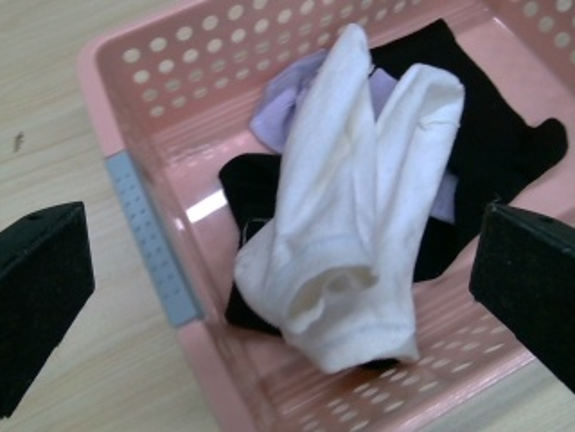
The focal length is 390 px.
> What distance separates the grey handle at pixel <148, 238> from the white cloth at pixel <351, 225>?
Roughly 8.6 cm.
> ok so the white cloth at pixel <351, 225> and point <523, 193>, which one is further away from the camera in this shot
Point <523, 193> is more distant.
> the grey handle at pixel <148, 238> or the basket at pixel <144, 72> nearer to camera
The grey handle is closest.
